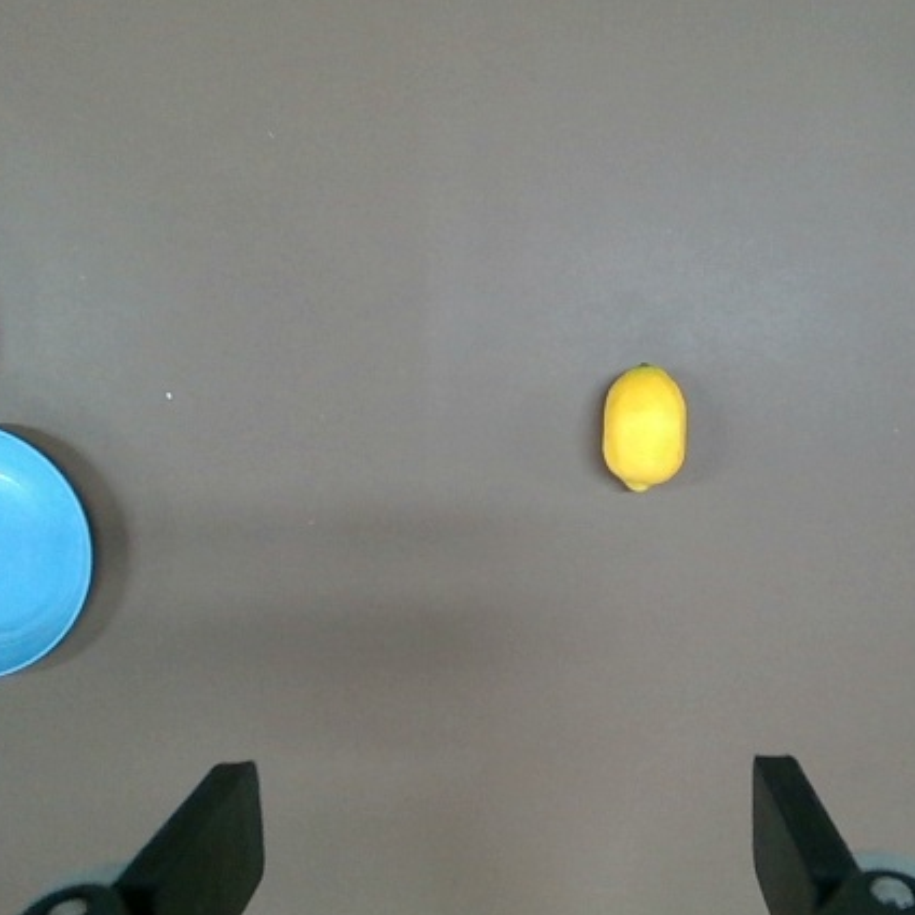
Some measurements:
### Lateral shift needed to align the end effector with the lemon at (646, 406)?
Right: 7.4 cm.

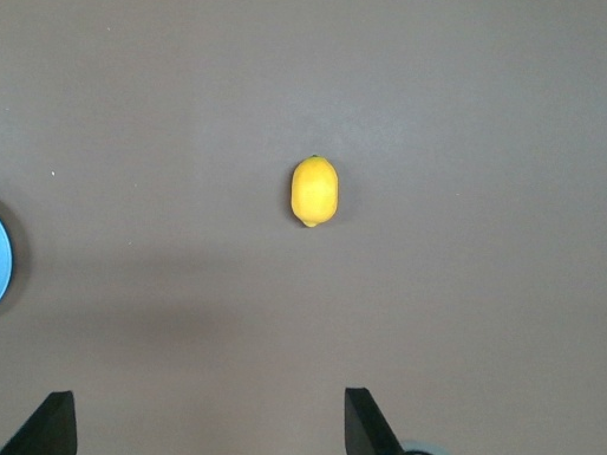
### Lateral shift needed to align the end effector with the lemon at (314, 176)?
Right: 10.8 cm.

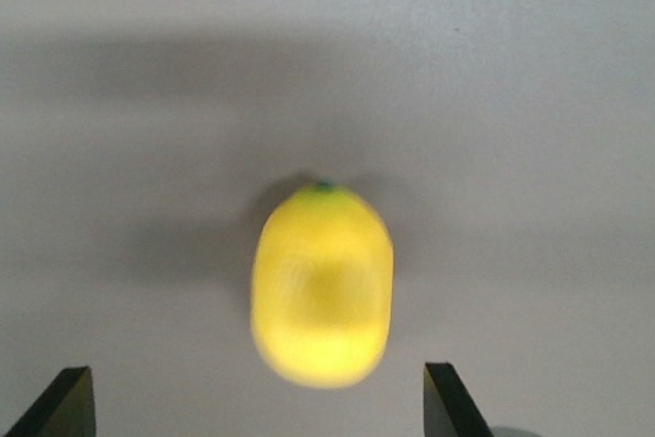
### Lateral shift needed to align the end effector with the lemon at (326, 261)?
Right: 2.3 cm.

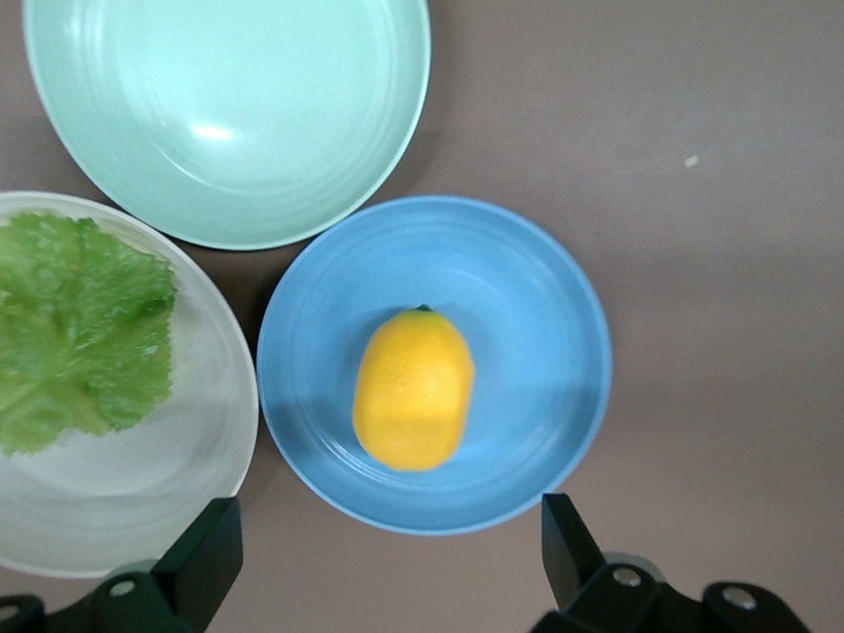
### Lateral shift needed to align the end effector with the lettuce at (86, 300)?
Left: 16.2 cm.

